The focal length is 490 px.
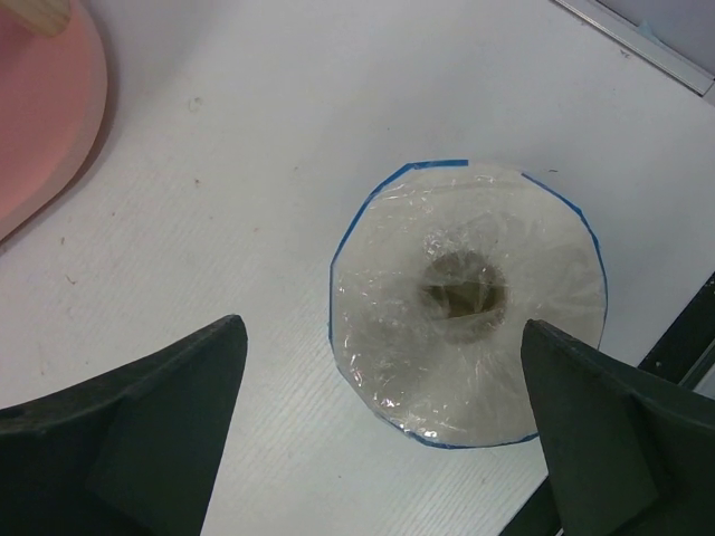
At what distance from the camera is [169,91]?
333mm

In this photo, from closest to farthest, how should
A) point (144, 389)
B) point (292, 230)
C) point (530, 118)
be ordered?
1. point (144, 389)
2. point (530, 118)
3. point (292, 230)

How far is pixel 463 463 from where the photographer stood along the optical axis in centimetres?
27.7

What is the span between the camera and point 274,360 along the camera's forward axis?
0.31 metres

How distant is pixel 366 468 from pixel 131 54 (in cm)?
31.5

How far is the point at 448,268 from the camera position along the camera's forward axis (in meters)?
0.18

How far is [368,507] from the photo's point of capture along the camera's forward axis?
0.29m

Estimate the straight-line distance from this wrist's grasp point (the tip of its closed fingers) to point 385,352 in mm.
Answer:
41

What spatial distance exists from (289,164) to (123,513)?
0.25 m

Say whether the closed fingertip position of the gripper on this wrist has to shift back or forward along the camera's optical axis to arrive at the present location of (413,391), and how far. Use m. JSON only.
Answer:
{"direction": "forward", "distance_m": 0.036}

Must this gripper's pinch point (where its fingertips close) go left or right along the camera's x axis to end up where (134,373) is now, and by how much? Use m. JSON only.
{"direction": "left", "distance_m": 0.052}

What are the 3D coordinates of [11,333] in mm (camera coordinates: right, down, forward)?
(-238, 45, 348)

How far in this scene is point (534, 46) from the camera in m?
0.28

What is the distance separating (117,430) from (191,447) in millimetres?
33

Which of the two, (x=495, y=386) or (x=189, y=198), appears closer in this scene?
(x=495, y=386)

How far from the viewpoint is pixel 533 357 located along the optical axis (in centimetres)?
13.3

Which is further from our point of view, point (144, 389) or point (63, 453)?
point (144, 389)

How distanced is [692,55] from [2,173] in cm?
44.4

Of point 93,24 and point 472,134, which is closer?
point 472,134

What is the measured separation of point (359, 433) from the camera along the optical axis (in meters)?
0.29

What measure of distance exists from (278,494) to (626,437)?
0.26 metres

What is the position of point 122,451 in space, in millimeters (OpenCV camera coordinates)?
(-39, 31, 84)

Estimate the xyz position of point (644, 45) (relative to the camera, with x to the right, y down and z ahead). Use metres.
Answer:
(0.173, -0.135, 0.278)

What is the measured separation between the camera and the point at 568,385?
10.7cm

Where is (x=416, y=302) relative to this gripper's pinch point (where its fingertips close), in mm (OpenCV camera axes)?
(15, -5, 35)

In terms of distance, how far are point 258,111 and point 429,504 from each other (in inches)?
10.43

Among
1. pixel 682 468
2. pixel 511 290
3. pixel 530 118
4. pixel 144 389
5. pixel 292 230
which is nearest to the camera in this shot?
pixel 682 468
